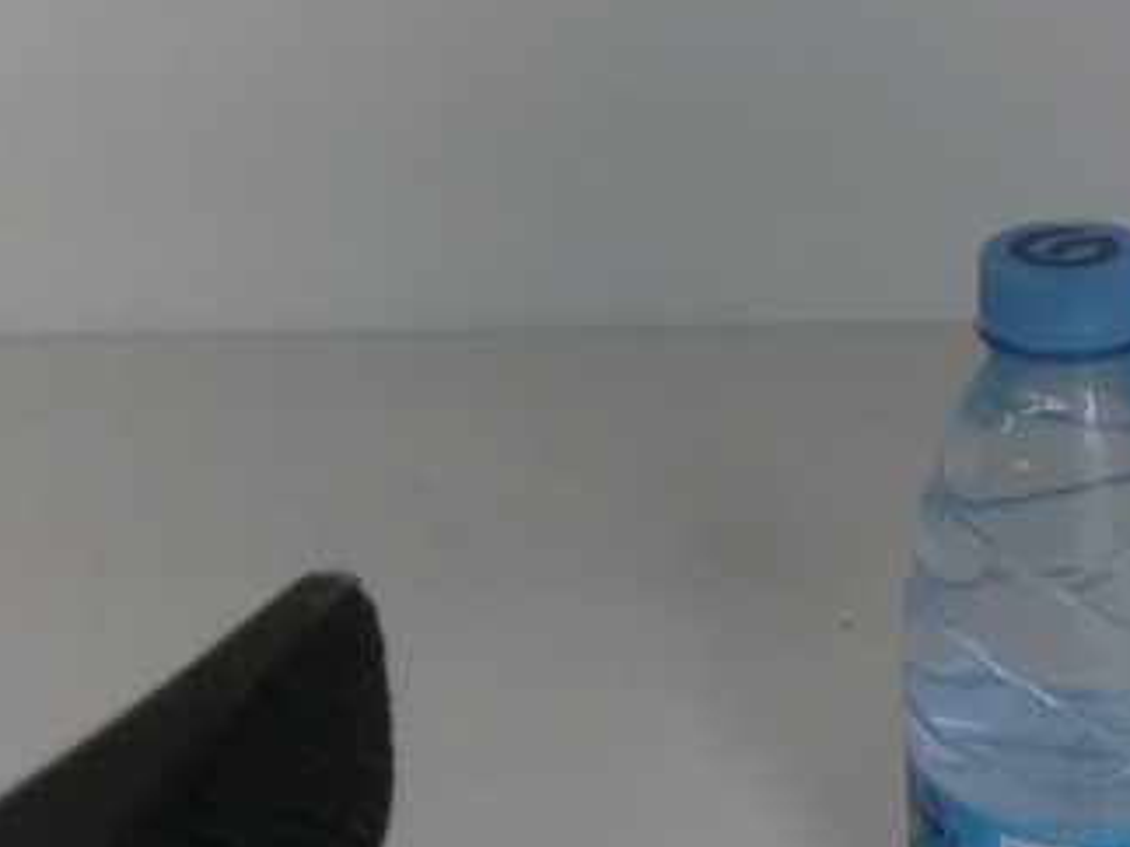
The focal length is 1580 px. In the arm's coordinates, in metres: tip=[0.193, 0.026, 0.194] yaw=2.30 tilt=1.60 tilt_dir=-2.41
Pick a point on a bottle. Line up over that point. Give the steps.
Bottle: pixel (1068, 617)
Spot straight below the gripper: below the image
Gap right in the image ≈ 0.041 m
Gap up in the image ≈ 0.140 m
Image right, in the arm's axes = (cos(yaw), sin(yaw)) = (cos(2.30), sin(2.30)) = (-0.666, 0.746)
Image up, in the arm's axes = (-sin(yaw), cos(yaw)) = (-0.746, -0.666)
Move = gap right * image right + gap up * image up = 0.041 * (-0.666, 0.746) + 0.140 * (-0.746, -0.666) = (-0.132, -0.063) m
Target = tip + move = (0.193, 0.026) + (-0.132, -0.063) = (0.061, -0.037) m
Length of the move = sqrt((-0.132)^2 + (-0.063)^2) = 0.146 m
Lined up before the move (within 0.02 m)? 0.146 >= 0.02, so no
